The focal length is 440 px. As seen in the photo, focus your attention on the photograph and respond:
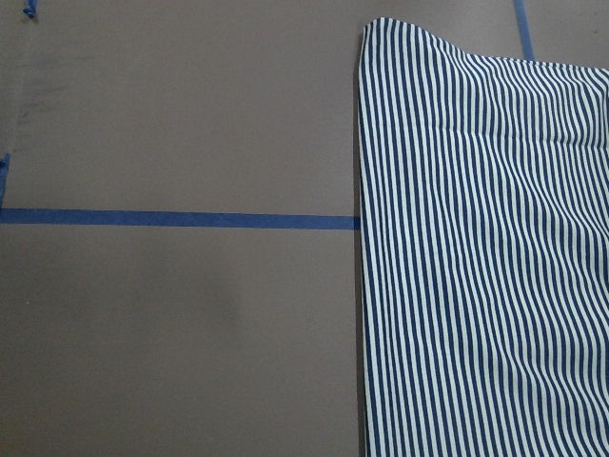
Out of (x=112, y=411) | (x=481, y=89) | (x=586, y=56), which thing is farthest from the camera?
(x=586, y=56)

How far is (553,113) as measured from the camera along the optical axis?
0.362 metres

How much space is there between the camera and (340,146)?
1.080ft

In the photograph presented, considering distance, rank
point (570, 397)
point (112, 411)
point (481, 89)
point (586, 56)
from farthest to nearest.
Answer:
point (586, 56) > point (481, 89) > point (570, 397) > point (112, 411)

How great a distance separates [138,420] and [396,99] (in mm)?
285

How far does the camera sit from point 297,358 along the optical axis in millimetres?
284

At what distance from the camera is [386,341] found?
29.5cm

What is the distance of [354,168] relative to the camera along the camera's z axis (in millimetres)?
326

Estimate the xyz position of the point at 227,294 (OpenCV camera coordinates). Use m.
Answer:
(-0.050, 0.041, 0.288)

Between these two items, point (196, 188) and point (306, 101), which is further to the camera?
point (306, 101)

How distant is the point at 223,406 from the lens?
0.271m

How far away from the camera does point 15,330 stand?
264 millimetres

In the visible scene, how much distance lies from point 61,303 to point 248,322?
4.54 inches

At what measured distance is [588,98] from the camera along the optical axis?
37.0cm

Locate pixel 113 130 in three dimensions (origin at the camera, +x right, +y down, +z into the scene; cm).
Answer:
(-13.2, -6.9, 30.6)

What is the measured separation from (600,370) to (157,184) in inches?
13.15

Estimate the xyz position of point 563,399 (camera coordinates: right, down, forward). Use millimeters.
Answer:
(176, 115, 301)

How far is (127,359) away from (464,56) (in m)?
0.341

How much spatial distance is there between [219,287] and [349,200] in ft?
0.360

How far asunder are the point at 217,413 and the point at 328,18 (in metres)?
0.306

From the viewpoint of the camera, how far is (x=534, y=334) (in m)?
0.309

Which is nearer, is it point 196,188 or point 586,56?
point 196,188
